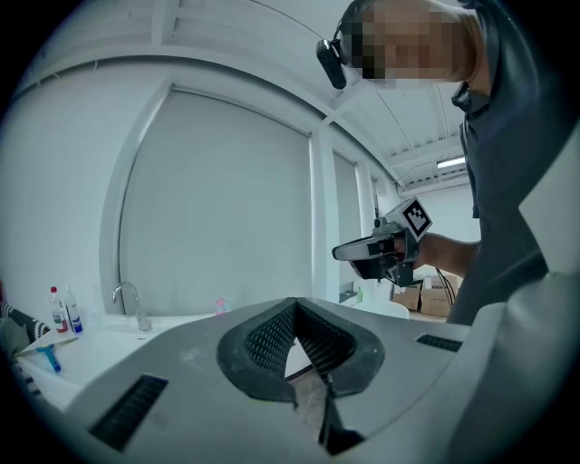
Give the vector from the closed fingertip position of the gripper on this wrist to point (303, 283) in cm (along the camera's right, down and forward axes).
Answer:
(10.4, 45.6, 119.0)

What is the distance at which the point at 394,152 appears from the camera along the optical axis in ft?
6.836

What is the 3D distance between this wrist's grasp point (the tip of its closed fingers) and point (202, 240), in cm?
95.7

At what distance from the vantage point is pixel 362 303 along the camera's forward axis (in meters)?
1.551

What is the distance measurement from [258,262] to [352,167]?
2.067 metres

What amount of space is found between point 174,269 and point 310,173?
153.6 cm

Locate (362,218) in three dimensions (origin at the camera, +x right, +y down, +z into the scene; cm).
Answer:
(109.6, -20.1, 199.5)

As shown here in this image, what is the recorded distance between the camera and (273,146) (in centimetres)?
122.2

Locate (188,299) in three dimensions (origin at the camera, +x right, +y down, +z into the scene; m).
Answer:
(-0.698, 0.458, 0.738)

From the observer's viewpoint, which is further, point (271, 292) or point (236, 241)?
point (271, 292)

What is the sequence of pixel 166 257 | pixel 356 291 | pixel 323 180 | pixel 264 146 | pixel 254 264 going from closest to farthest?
pixel 166 257
pixel 254 264
pixel 264 146
pixel 323 180
pixel 356 291

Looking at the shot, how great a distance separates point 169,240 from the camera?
0.715 m

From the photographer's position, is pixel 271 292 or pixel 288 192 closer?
pixel 271 292

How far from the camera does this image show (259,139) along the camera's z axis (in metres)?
1.143

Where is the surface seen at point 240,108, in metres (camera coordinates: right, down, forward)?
(-0.505, -1.224, 1.035)

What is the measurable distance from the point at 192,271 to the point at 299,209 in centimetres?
104.9

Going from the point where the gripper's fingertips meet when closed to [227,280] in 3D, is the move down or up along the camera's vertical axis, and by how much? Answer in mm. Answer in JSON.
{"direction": "down", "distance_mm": 302}

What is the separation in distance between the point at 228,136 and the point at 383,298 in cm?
323.2

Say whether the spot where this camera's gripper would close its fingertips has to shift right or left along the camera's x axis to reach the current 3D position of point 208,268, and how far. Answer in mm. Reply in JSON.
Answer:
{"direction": "left", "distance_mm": 581}

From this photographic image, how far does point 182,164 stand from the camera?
77.1 cm

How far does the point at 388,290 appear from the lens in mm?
2205

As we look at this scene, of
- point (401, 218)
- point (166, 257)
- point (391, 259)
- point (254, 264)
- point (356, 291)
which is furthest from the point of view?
point (356, 291)

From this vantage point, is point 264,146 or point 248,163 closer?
point 248,163

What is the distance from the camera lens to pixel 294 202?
4.325ft

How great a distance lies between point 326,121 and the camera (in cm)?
141.5

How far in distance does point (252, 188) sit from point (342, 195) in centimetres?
123.9

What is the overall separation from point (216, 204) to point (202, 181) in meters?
0.198
